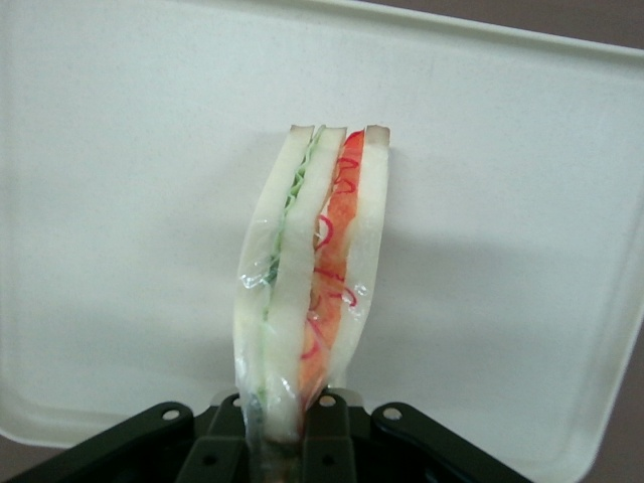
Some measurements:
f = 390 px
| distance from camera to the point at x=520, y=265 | 226 mm. |
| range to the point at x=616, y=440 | 254 mm. |
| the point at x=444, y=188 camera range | 215 mm. |
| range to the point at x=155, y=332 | 230 mm. |
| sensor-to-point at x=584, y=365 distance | 241 mm. |
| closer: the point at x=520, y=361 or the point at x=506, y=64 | The point at x=506, y=64. |
